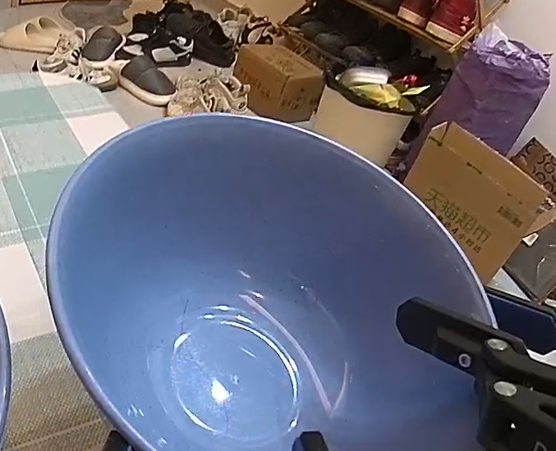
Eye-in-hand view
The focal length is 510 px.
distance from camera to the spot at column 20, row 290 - 26 centimetres.
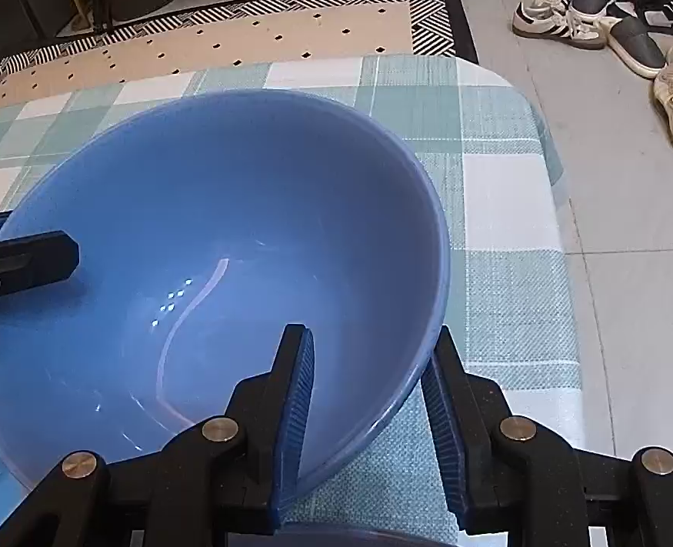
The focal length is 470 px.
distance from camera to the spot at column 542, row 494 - 6 centimetres.
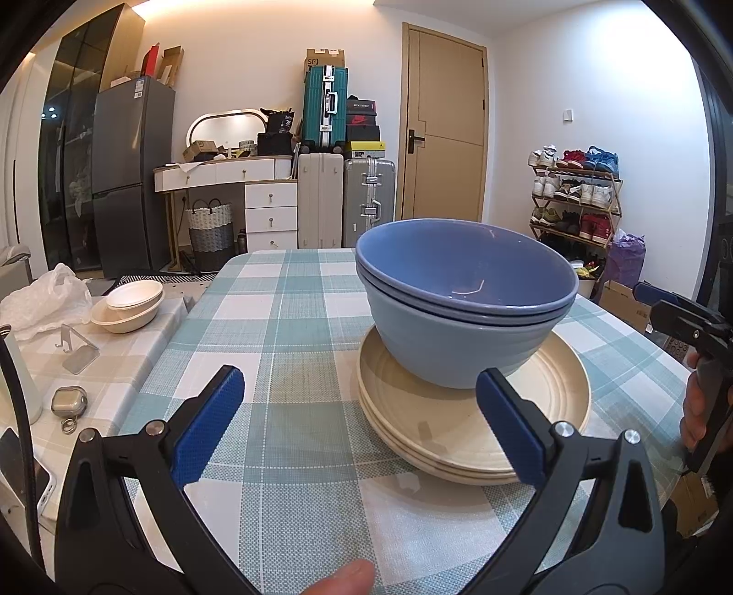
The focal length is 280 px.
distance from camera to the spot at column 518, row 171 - 207 centimetres.
